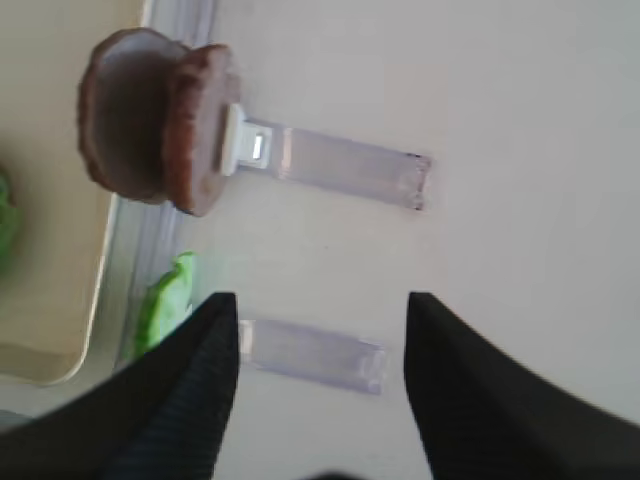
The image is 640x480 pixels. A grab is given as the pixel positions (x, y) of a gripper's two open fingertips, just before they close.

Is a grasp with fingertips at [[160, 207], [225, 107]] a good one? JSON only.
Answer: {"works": false, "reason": "finger_hits_object"}

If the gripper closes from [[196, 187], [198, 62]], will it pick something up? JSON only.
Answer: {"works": false, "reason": "too_narrow"}

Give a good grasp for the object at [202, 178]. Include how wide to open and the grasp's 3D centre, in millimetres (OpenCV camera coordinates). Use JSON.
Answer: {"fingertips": [[148, 60], [247, 173]], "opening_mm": 73, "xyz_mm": [-62, -53, 242]}

